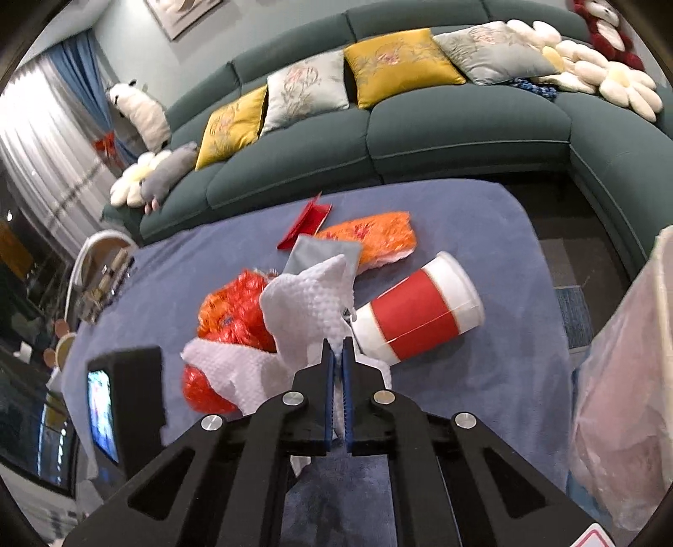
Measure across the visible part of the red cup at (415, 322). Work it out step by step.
Physical span ≈ 5.4 cm
Edges: (396, 284), (430, 350)
Span in pixels = sqrt((430 - 396)^2 + (350 - 284)^2) = 74 px
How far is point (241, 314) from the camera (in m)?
0.23
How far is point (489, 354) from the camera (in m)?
0.18
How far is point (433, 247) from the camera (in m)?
0.26
